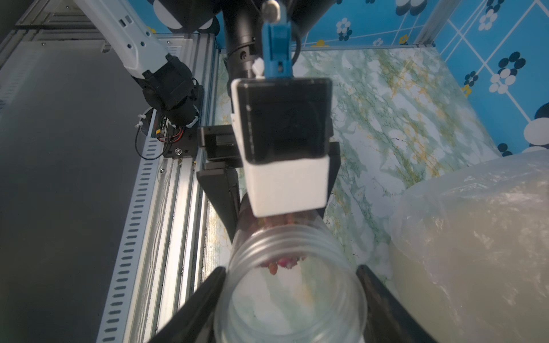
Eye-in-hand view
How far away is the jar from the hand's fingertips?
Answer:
0.8 cm
